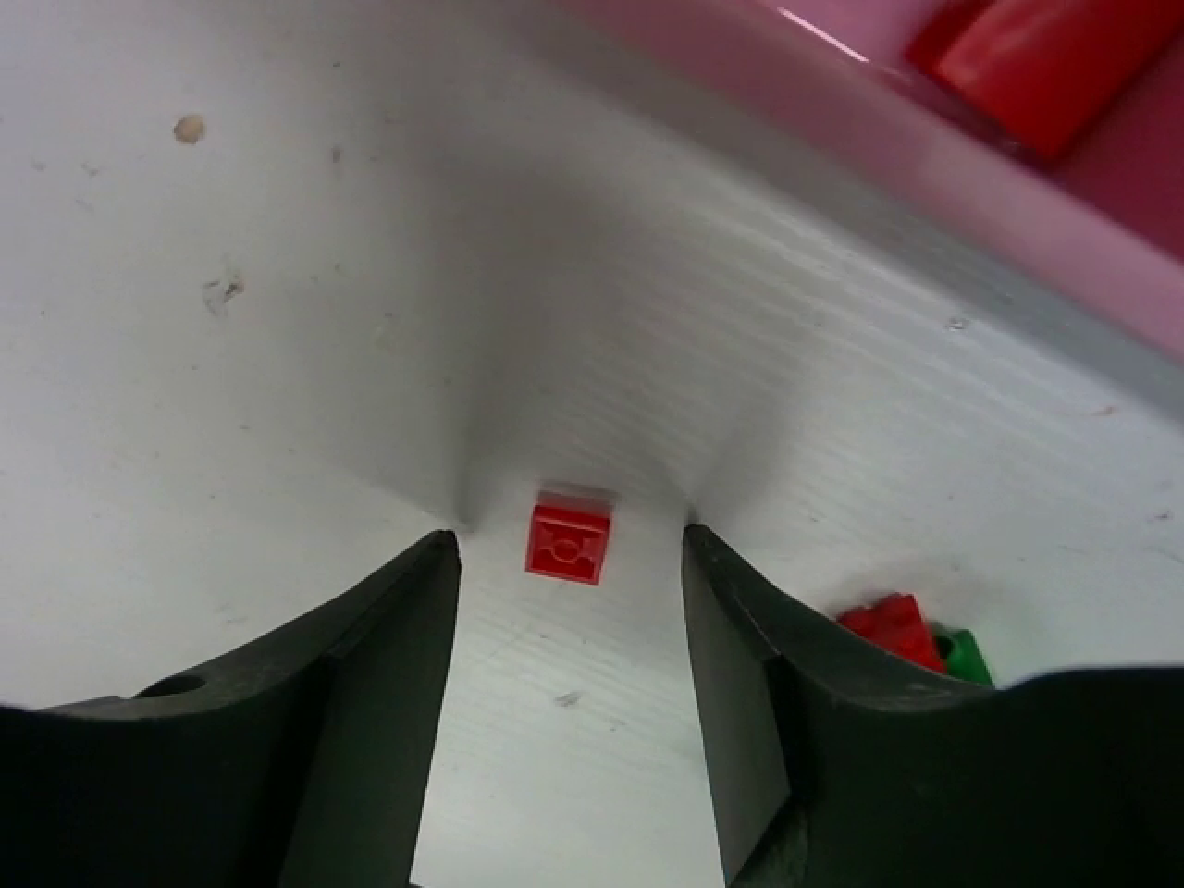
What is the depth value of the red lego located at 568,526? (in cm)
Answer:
About 15 centimetres.
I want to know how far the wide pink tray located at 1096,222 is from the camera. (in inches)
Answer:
The depth is 4 inches.
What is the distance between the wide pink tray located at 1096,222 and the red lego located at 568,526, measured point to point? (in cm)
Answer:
Best guess: 10 centimetres.
